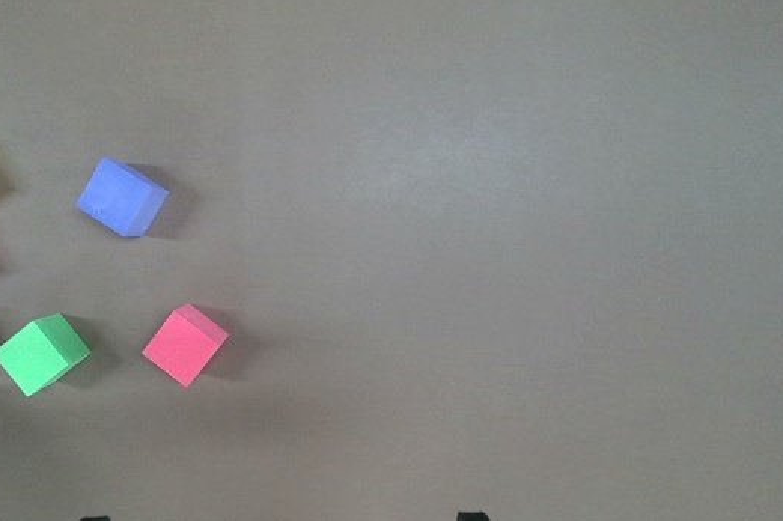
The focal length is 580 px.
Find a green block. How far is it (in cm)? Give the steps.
Pixel: (47, 348)
Endpoints: (23, 329), (60, 376)
Apparent size = √((60 − 23)² + (376 − 329)²) = 60 px
Actual size ≈ 6.4 cm
Distance from the camera = focal length × actual size / apparent size = 580 × 6.4 / 60 = 61.9 cm
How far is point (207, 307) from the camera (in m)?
0.669
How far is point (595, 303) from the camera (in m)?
0.654
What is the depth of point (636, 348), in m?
0.660
